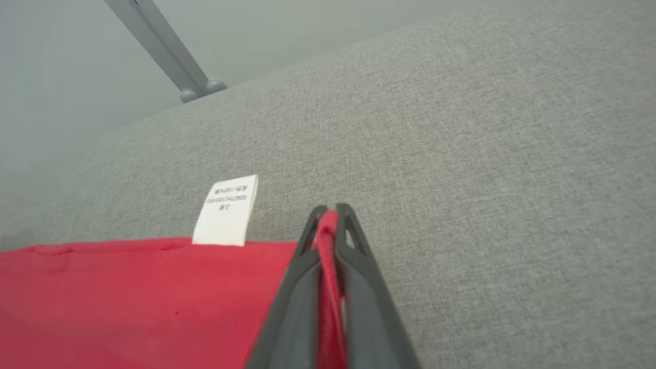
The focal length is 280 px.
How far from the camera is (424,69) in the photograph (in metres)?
0.23

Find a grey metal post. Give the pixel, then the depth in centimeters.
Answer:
(155, 42), 53.4 centimeters

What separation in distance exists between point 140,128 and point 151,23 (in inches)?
12.53

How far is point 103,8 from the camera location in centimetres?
47.9

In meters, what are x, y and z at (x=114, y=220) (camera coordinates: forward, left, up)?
(0.218, 0.170, -0.028)

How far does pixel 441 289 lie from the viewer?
0.420 feet

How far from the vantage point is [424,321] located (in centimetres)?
12.3

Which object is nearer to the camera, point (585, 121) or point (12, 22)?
point (585, 121)

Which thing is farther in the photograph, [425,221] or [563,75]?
[563,75]

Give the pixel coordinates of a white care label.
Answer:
[227, 210]

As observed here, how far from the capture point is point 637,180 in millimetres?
134

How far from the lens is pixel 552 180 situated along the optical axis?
14.4 centimetres

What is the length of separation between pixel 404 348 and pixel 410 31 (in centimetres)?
30.0

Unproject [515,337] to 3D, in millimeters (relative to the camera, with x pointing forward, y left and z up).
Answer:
(112, -76, -62)

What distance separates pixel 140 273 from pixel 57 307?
0.203ft

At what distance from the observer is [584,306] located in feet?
0.37

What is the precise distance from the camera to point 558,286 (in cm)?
11.8

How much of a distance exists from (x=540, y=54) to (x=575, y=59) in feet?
0.07

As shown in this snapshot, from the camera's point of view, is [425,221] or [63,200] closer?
[425,221]
